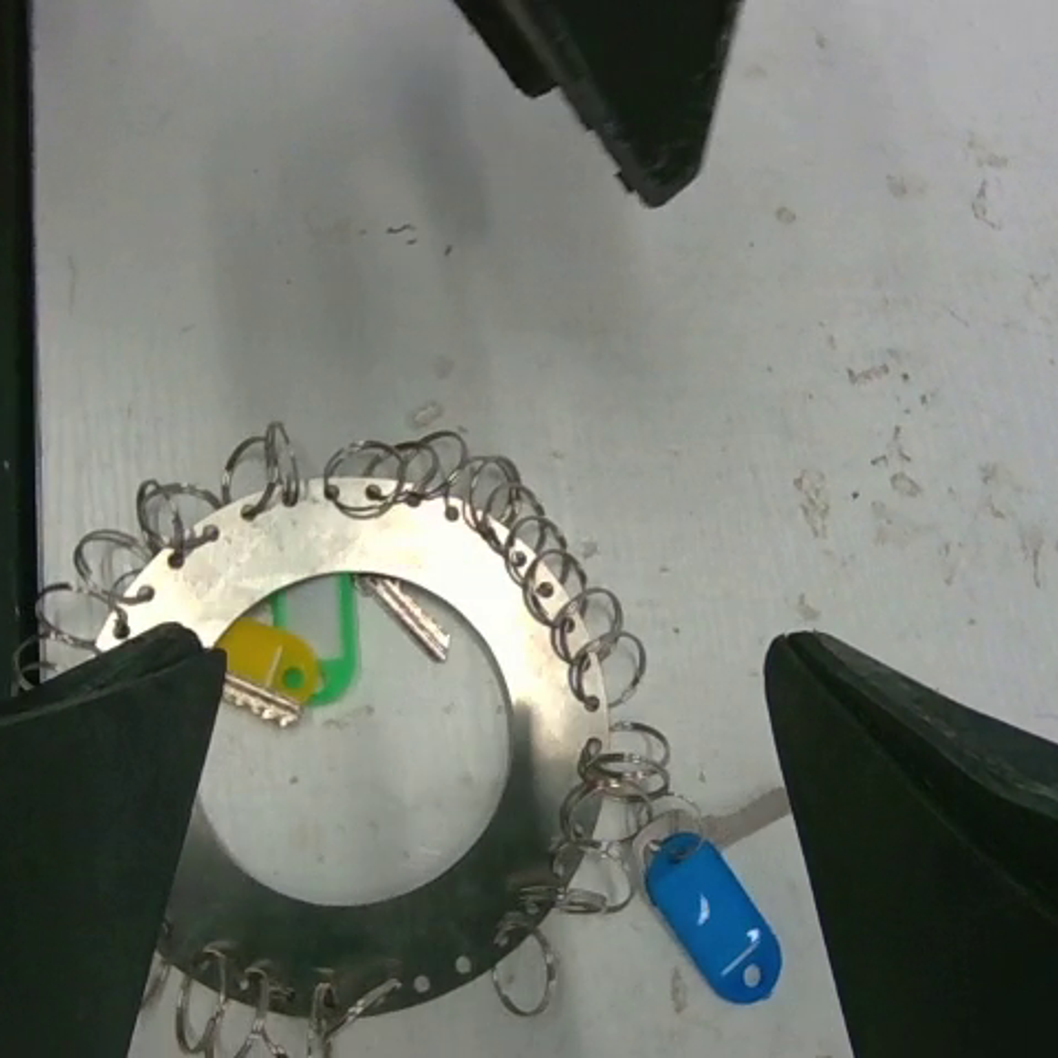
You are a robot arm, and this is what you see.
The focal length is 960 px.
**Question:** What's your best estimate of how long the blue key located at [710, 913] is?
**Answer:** I make the blue key located at [710, 913] about 5.1cm.

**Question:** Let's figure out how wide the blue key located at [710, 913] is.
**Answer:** Just about 2.2cm.

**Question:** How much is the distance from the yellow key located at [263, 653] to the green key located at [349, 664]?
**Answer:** About 2.3cm, straight-line.

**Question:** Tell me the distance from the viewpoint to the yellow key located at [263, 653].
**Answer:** 25.5cm, roughly.

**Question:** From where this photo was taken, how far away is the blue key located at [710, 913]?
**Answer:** Around 25.2cm.

